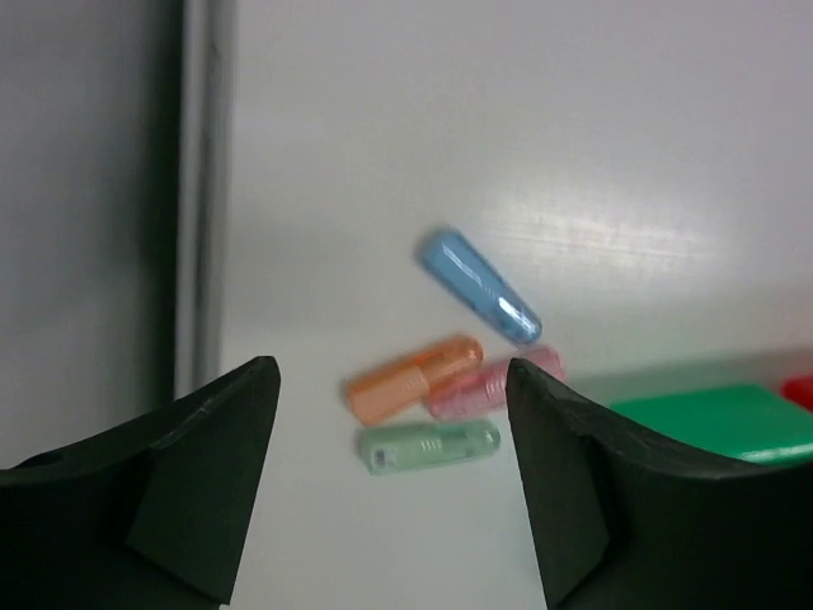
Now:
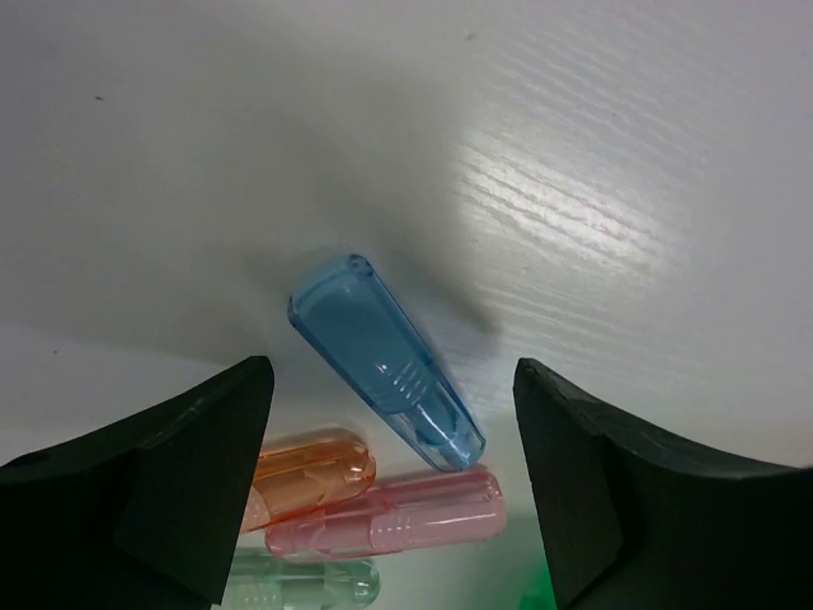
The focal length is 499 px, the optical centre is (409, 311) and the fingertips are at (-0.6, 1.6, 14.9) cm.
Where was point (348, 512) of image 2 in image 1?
[472, 380]
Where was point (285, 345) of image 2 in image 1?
[418, 283]
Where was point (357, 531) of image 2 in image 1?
[479, 393]
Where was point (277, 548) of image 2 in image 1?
[435, 408]
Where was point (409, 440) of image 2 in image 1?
[497, 328]
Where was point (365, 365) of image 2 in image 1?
[468, 280]
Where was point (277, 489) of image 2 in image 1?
[430, 368]
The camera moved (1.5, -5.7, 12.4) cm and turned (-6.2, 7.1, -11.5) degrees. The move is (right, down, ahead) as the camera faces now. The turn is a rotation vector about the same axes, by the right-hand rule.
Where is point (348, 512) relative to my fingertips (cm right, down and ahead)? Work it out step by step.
In image 1: (472, 380)
Lens distortion: small
Corrected for the turn = (472, 380) rotated by (6.2, -7.1, 11.5) degrees = (400, 330)
Shift in y = 330 − 512 = -182 px
Pixels from centre = 330 − 311 = 19 px
Depth = (focal length × move down − pixels from centre × move ahead) ÷ shift = (499 × (-5.7) − 19 × 12.4) ÷ (-182) = (-2844.3 − 235.6) ÷ (-182) = -3079.9 ÷ (-182) = 16.9 cm
Right of the camera = (x − centre x) × depth ÷ focal length = (348 − 409) × 16.9 ÷ 499 = -2.1 cm
Down from the camera = (y − centre y) × depth ÷ focal length = (512 − 311) × 16.9 ÷ 499 = 6.8 cm
Offset = (right, down, depth) − fingertips = (-2.1, 6.8, 16.9) − (-0.6, 1.6, 14.9) = (-1.5, 5.2, 2.0) cm
Would the fingertips close on that exact spot? no
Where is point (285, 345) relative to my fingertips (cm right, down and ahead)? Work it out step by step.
In image 1: (418, 283)
Lens distortion: small
Corrected for the turn = (418, 283) rotated by (6.2, -7.1, 11.5) degrees = (367, 224)
Shift in y = 224 − 345 = -121 px
Pixels from centre = 224 − 311 = -87 px
Depth = (focal length × move down − pixels from centre × move ahead) ÷ shift = (499 × (-5.7) − (-87) × 12.4) ÷ (-121) = (-2844.3 − (-1078.8)) ÷ (-121) = -1765.5 ÷ (-121) = 14.6 cm
Right of the camera = (x − centre x) × depth ÷ focal length = (285 − 409) × 14.6 ÷ 499 = -3.6 cm
Down from the camera = (y − centre y) × depth ÷ focal length = (345 − 311) × 14.6 ÷ 499 = 1.0 cm
Offset = (right, down, depth) − fingertips = (-3.6, 1.0, 14.6) − (-0.6, 1.6, 14.9) = (-3.0, -0.6, -0.3) cm
Would the fingertips close on that exact spot? maybe
